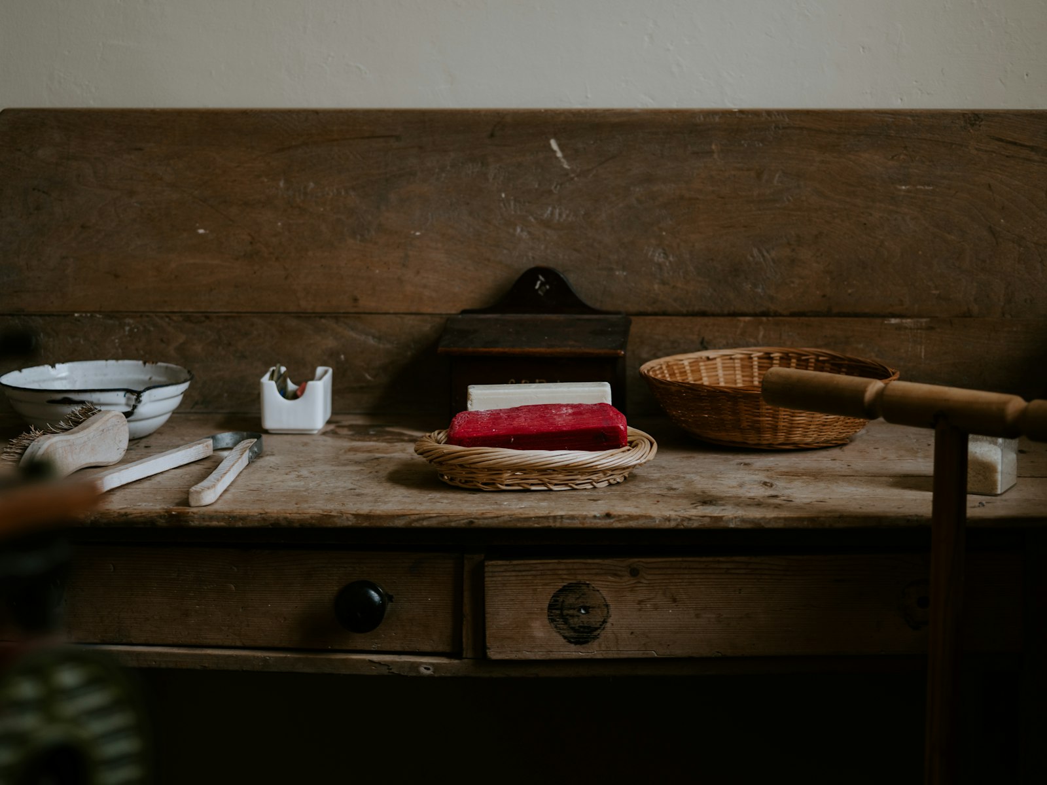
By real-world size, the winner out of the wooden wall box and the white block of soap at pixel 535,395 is the wooden wall box.
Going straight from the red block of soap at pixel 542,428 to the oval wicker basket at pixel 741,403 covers 0.24 meters.
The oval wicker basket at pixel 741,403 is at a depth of 1.34 meters.
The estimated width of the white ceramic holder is 0.09 meters.
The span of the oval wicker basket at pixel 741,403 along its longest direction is 0.27 meters.
